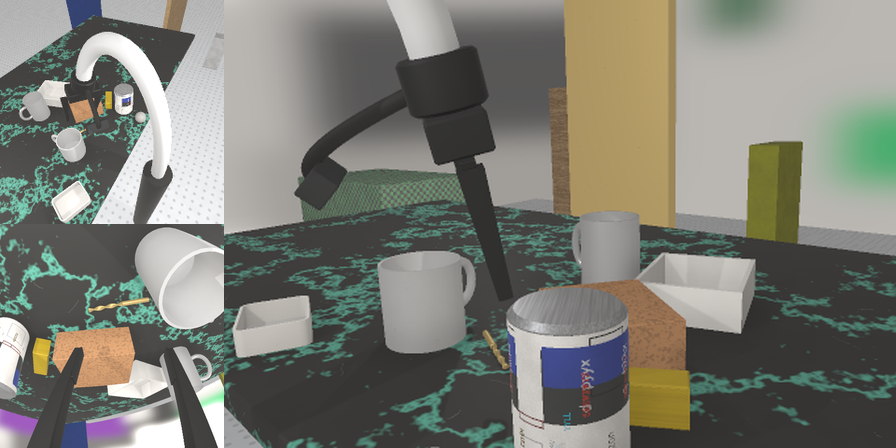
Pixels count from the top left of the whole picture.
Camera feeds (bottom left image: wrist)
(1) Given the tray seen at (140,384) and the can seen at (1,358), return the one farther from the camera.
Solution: The tray.
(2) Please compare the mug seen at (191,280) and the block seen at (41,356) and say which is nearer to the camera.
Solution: The mug.
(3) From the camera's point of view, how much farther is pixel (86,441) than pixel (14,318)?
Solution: 46.4 in.
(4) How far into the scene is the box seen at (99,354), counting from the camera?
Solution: 8.1 in.
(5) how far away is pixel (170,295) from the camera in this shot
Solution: 6.6 in.
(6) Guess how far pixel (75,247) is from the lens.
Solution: 5.5 in.
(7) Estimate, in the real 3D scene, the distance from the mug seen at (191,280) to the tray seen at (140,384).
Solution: 13.9 in.
